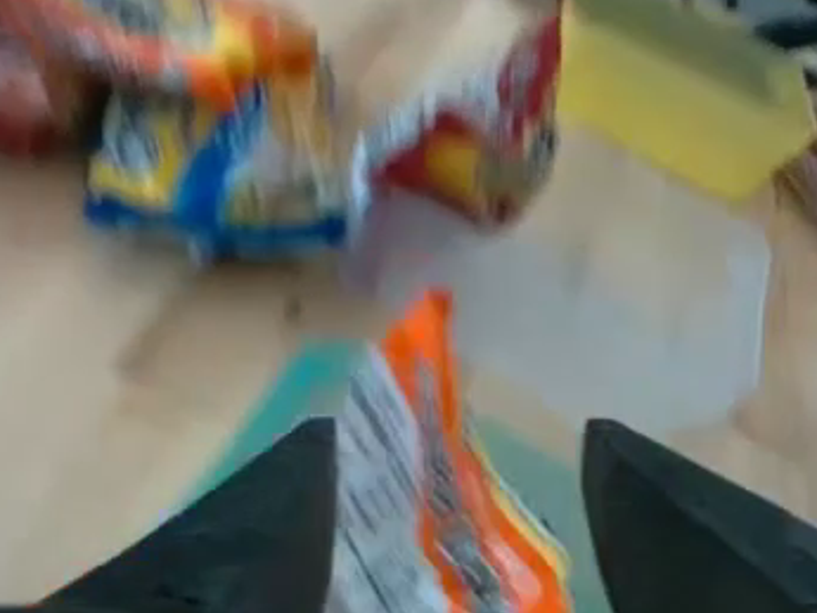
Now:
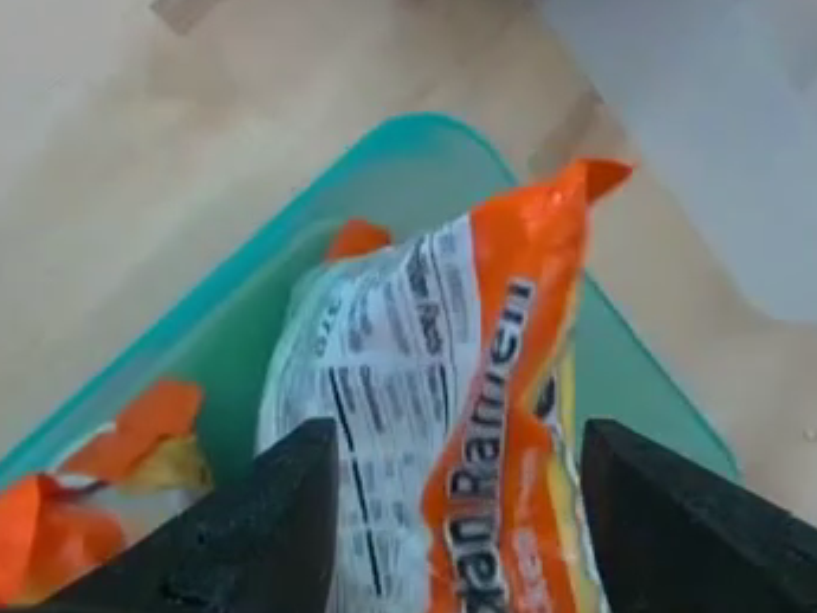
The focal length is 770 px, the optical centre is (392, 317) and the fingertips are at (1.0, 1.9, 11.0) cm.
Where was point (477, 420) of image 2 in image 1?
[432, 472]
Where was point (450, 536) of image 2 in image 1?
[449, 555]
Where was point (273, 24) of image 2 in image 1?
[199, 358]
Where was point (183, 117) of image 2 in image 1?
[150, 425]
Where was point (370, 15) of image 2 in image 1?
[264, 338]
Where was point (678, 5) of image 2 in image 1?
[468, 279]
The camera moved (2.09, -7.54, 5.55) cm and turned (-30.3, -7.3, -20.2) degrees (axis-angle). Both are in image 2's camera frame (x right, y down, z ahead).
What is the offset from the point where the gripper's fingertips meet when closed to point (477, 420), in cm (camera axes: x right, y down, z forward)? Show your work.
Same point in image 1: (432, 472)
Lens distortion: small
With the camera's turn undone = (432, 472) rotated by (30.3, 7.3, 20.2) degrees = (551, 84)
Parallax in y = 84 - 420 = -336 px
Pixels from centre = 84 - 317 = -233 px
Depth = (focal length · move down - pixels from centre · move ahead) / parallax = (770 · (-7.54) - (-233) · 5.55) / (-336) = (-5805.8 - (-1293.15)) / (-336) = -4512.65 / (-336) = 13.4 cm
Right of the camera = (x - centre x) · depth / focal length = (477 - 392) · 13.4 / 770 = 1.5 cm
Down from the camera = (y - centre y) · depth / focal length = (420 - 317) · 13.4 / 770 = 1.8 cm
Offset = (right, down, depth) - fingertips = (1.5, 1.8, 13.4) - (1.0, 1.9, 11.0) = (0.5, -0.1, 2.4) cm
Is that point where the fingertips would close? no
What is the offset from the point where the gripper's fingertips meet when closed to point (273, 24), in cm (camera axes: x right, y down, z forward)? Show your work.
Same point in image 1: (199, 358)
Lens distortion: small
With the camera's turn undone = (199, 358) rotated by (30.3, 7.3, 20.2) degrees = (357, -131)
Parallax in y = -131 - 24 = -155 px
Pixels from centre = -131 - 317 = -448 px
Depth = (focal length · move down - pixels from centre · move ahead) / parallax = (770 · (-7.54) - (-448) · 5.55) / (-155) = (-5805.8 - (-2486.4)) / (-155) = -3319.4 / (-155) = 21.4 cm
Right of the camera = (x - centre x) · depth / focal length = (273 - 392) · 21.4 / 770 = -3.3 cm
Down from the camera = (y - centre y) · depth / focal length = (24 - 317) · 21.4 / 770 = -8.1 cm
Offset = (right, down, depth) - fingertips = (-3.3, -8.1, 21.4) - (1.0, 1.9, 11.0) = (-4.3, -10.0, 10.4) cm
Is that point where the fingertips would close? no
